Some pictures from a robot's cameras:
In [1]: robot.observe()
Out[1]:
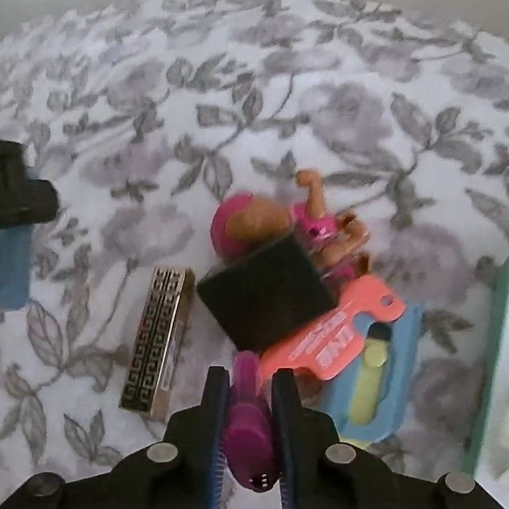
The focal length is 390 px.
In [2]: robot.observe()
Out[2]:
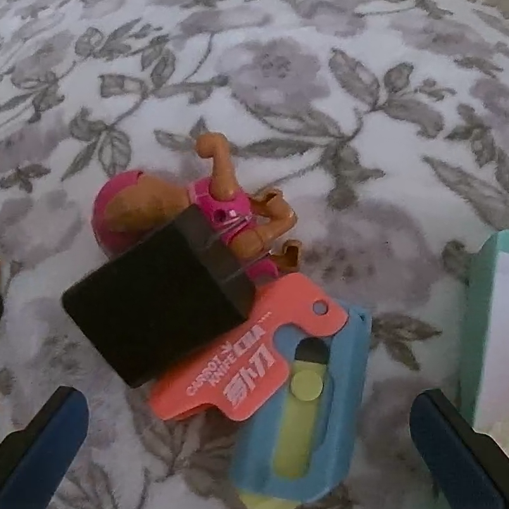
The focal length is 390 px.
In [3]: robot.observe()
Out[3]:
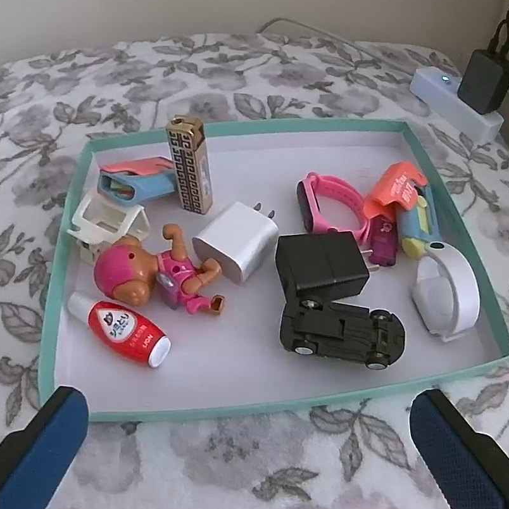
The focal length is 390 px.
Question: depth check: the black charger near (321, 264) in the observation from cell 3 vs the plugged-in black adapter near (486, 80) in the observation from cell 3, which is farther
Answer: Between the black charger near (321, 264) in the observation from cell 3 and the plugged-in black adapter near (486, 80) in the observation from cell 3, the one lying at greater depth is the plugged-in black adapter.

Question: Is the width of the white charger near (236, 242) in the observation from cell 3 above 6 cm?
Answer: No.

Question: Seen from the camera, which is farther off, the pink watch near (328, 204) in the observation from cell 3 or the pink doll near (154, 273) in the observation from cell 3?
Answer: Measured from the camera, the farther of the pink watch near (328, 204) in the observation from cell 3 and the pink doll near (154, 273) in the observation from cell 3 is the pink watch.

